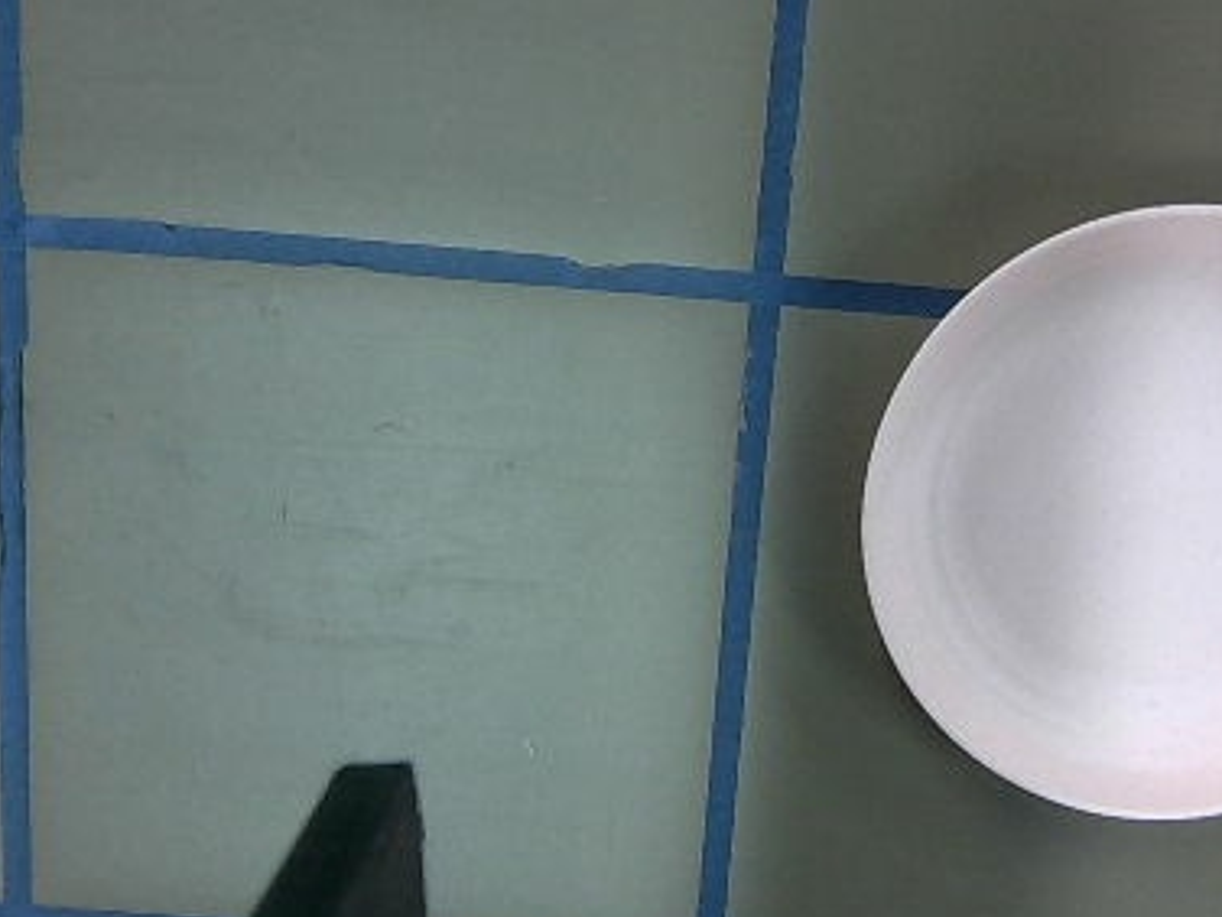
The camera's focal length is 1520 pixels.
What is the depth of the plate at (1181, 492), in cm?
48.5
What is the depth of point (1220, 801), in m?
0.49
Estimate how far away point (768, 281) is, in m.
0.48
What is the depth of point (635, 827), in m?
0.52
